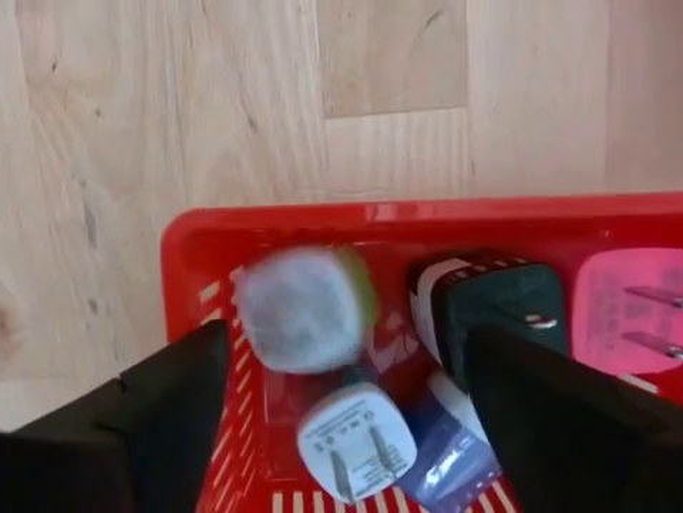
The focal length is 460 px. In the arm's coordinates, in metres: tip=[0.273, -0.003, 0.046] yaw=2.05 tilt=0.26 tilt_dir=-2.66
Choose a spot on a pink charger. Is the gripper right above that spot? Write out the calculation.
Pink charger: pixel (636, 305)
Where the gripper would land: (331, 300)
Gap right in the image: about 0.081 m
Gap up in the image: about 0.005 m
Image right, in the arm's axes = (cos(yaw), sin(yaw)) = (cos(2.05), sin(2.05)) = (-0.461, 0.887)
Image up, in the arm's axes = (-sin(yaw), cos(yaw)) = (-0.887, -0.461)
Move = gap right * image right + gap up * image up = 0.081 * (-0.461, 0.887) + 0.005 * (-0.887, -0.461) = (-0.042, 0.070) m
Goal = tip + move = (0.273, -0.003) + (-0.042, 0.070) = (0.231, 0.067) m
Distance to move = sqrt((-0.042)^2 + 0.070^2) = 0.082 m
Lined up (within 0.02 m)? 0.082 >= 0.02, so no
